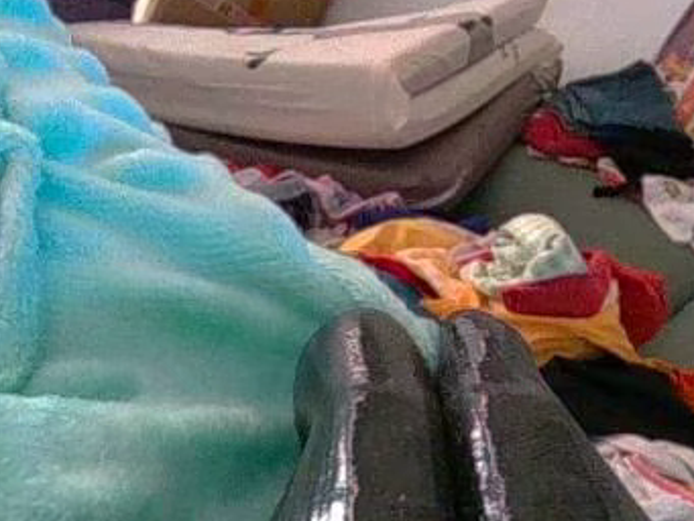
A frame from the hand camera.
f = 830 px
* **camera-to-point (70,406) distance:** 95mm
* **distance camera to point (424,74):** 1332mm
* **point (395,450) depth value:** 68mm
* **point (522,379) depth value:** 81mm
* **est. distance point (367,239) to point (522,379):** 982mm
* **farther target (point (418,475), point (367,239)):** Point (367,239)
